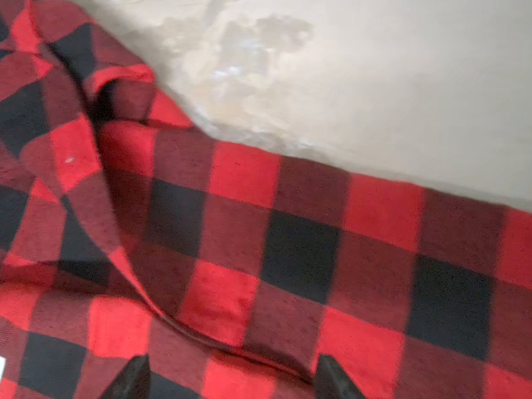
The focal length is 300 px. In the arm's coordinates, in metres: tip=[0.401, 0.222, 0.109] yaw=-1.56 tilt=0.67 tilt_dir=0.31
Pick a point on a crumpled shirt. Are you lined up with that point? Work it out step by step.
Crumpled shirt: at (300, 238)
Spot straight below the gripper: (259, 327)
Gap right in the picture ≈ 0.023 m
Gap up in the picture ≈ 0.044 m
Picture right, in the arm's axes = (cos(yaw), sin(yaw)) = (cos(-1.56), sin(-1.56)) = (0.011, -1.000)
Picture up, in the arm's axes = (-sin(yaw), cos(yaw)) = (1.000, 0.011)
Move = gap right * picture right + gap up * picture up = 0.023 * (0.011, -1.000) + 0.044 * (1.000, 0.011) = (0.044, -0.023) m
New position = tip + move = (0.401, 0.222) + (0.044, -0.023) = (0.445, 0.199) m
Length of the move = sqrt(0.044^2 + (-0.023)^2) = 0.050 m
Lined up (within 0.02 m)? 0.050 >= 0.02, so no
